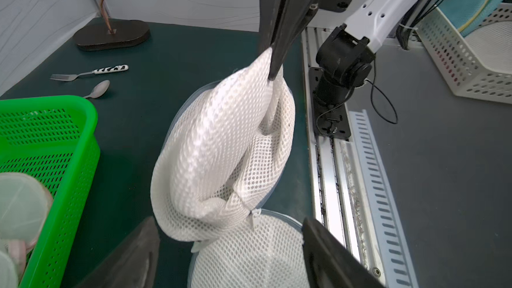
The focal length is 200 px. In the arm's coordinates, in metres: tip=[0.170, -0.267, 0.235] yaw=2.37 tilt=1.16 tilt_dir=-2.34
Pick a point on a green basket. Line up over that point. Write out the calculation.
Green basket: pixel (31, 136)
Where the gripper would land: (231, 269)
Gap right in the picture ≈ -0.362 m
Gap up in the picture ≈ 0.183 m
Picture right, in the arm's axes = (cos(yaw), sin(yaw)) = (cos(2.37), sin(2.37)) = (-0.717, 0.697)
Picture up, in the arm's axes = (-sin(yaw), cos(yaw)) = (-0.697, -0.717)
Move = gap right * picture right + gap up * picture up = -0.362 * (-0.717, 0.697) + 0.183 * (-0.697, -0.717) = (0.132, -0.384) m
Goal = tip + move = (0.170, -0.267) + (0.132, -0.384) = (0.302, -0.651) m
Distance to move = sqrt(0.132^2 + (-0.384)^2) = 0.406 m
Lined up already (within 0.02 m)? 0.406 >= 0.02, so no
